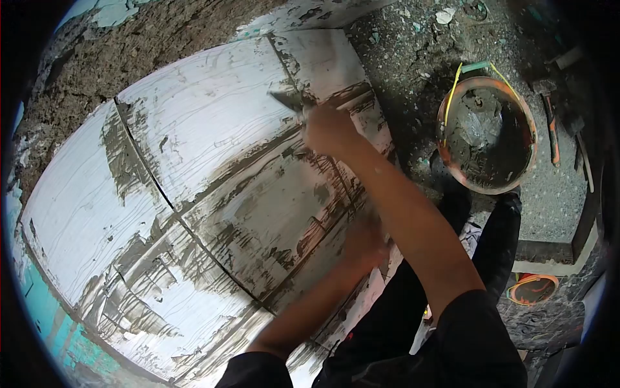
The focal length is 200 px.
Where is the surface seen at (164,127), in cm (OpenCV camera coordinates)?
(-24.5, -11.4, 25.2)

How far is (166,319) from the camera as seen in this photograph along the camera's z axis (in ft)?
0.812

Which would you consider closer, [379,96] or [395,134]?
[379,96]

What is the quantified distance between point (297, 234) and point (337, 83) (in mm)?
430

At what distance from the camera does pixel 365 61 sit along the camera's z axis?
565 mm

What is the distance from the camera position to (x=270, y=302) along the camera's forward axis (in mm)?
398

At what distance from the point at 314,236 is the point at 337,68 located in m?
0.487

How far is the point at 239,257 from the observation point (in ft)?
1.157

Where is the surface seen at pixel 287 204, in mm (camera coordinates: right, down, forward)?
(-51, 18, 423)

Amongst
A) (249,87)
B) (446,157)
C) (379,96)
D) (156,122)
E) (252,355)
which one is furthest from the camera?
(379,96)

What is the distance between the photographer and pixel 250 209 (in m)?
0.368

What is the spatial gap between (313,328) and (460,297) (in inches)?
9.49

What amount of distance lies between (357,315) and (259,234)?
20.34 inches

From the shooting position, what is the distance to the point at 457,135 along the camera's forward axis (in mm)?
468

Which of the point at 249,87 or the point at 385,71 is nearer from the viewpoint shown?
the point at 249,87

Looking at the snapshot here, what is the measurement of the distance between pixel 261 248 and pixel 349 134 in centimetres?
27.3

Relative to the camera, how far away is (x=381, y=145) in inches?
25.27

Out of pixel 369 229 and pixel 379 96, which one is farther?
pixel 379 96

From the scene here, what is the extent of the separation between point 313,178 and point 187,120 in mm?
303

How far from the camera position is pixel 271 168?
393 mm

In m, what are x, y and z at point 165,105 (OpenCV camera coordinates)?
(-0.247, -0.155, 0.244)

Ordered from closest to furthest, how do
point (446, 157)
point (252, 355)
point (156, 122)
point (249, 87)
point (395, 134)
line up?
1. point (252, 355)
2. point (156, 122)
3. point (249, 87)
4. point (446, 157)
5. point (395, 134)

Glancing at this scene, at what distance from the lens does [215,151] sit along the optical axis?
32.0cm
